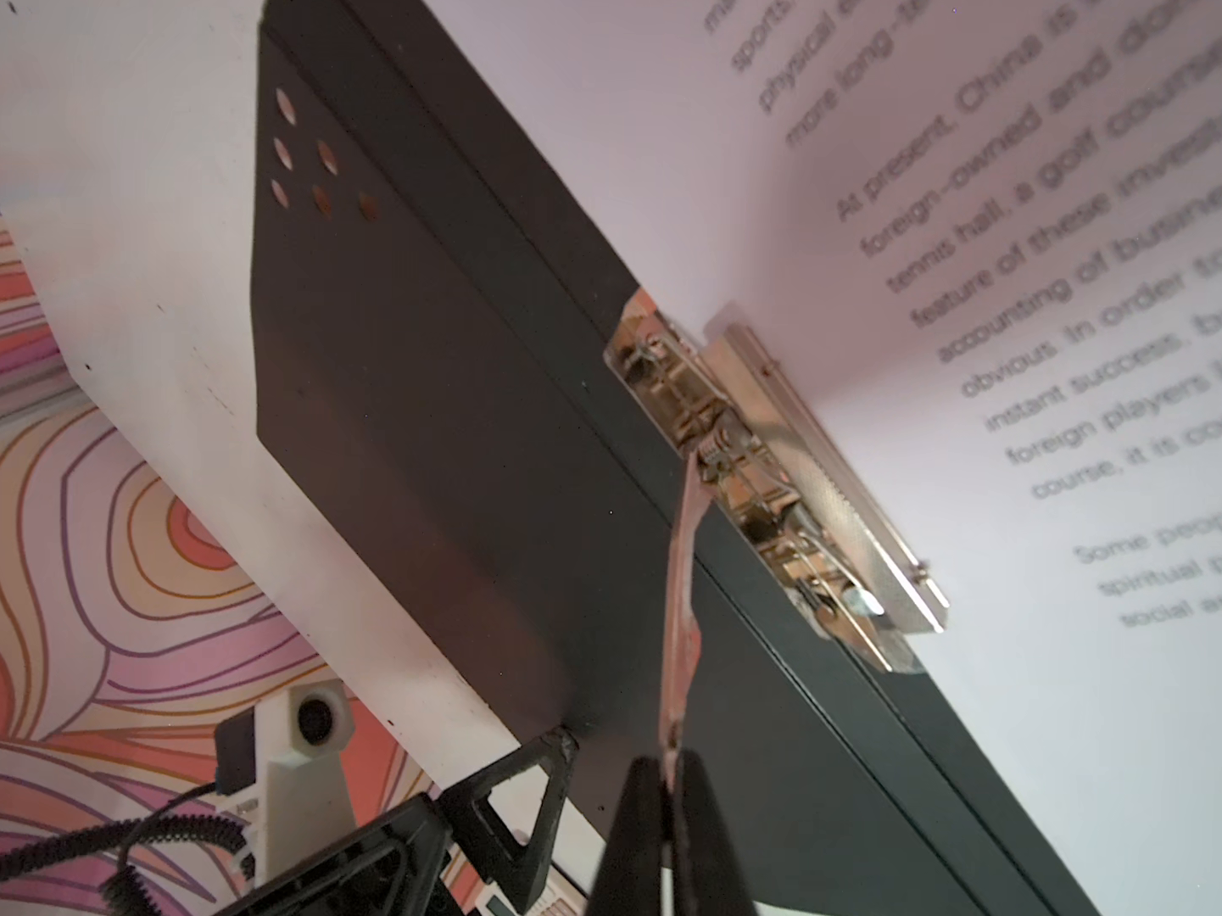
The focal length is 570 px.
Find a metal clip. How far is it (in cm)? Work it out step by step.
Pixel: (721, 403)
Edges: (637, 293), (905, 638)
Span in pixels = sqrt((905 - 637)^2 + (638 - 293)^2) = 437 px
Physical span: about 9.2 cm
Distance = focal length * physical span / span in pixels = 570 * 9.2 / 437 = 12.0 cm
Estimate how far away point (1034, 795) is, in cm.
13.0
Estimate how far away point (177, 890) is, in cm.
50.0
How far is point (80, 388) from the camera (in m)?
0.546
